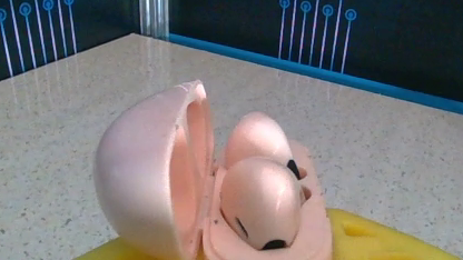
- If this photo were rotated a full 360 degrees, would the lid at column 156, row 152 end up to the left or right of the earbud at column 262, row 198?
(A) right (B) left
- B
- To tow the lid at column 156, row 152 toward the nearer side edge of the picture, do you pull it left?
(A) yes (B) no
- A
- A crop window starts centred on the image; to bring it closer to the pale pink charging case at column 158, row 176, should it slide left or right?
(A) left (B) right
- A
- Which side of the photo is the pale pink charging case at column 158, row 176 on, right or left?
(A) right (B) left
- B
